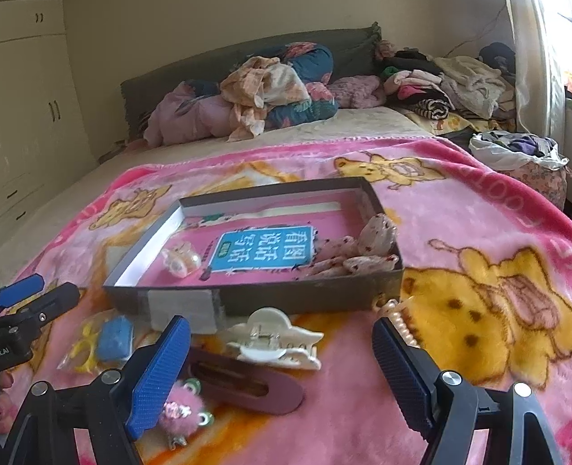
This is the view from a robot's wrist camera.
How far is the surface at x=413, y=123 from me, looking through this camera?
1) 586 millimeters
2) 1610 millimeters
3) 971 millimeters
3) 971 millimeters
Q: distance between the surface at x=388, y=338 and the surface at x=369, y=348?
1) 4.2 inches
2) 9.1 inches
1) 4.2 inches
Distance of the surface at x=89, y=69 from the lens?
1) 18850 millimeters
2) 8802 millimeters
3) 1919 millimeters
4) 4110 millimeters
3) 1919 millimeters
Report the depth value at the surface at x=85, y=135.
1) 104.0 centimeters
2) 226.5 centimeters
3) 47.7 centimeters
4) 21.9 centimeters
2) 226.5 centimeters
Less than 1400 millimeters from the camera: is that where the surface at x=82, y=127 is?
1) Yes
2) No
2) No
